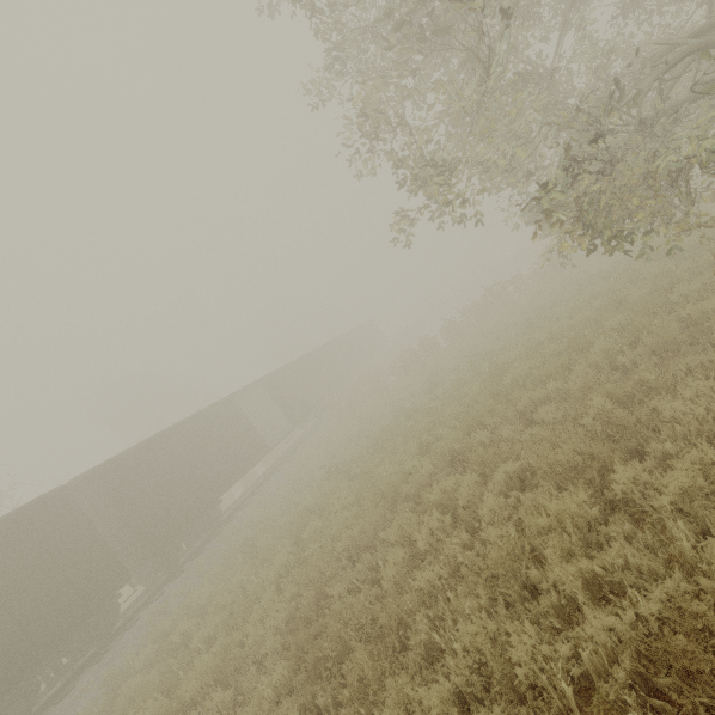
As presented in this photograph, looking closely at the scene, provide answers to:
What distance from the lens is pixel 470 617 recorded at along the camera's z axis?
424cm

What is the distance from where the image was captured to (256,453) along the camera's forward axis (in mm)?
19440

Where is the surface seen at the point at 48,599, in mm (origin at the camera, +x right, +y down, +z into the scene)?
(-8339, 6527, 10487)

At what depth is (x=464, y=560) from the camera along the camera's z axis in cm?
493

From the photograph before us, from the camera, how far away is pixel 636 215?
586cm

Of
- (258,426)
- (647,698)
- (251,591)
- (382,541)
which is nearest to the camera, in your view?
(647,698)

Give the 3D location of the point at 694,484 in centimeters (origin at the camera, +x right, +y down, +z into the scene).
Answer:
(319, 121, 366)

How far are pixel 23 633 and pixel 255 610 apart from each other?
724 cm

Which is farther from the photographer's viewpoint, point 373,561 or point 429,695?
point 373,561

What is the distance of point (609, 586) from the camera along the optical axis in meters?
3.84

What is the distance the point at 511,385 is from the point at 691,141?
19.0 feet

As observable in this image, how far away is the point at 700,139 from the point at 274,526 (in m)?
13.5

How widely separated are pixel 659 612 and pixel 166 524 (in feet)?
48.9

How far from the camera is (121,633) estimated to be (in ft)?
39.4

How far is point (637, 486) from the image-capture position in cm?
438

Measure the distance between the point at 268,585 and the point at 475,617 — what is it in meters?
5.86

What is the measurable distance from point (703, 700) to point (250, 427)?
1939cm

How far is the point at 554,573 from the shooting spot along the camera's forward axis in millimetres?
3947

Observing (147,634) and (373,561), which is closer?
(373,561)

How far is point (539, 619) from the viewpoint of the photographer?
144 inches

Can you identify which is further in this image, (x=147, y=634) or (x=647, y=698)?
(x=147, y=634)

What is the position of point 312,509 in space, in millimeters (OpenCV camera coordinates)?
(-1404, 4762, 12084)

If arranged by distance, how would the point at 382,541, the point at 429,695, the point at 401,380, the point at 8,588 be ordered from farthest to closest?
the point at 401,380 → the point at 8,588 → the point at 382,541 → the point at 429,695
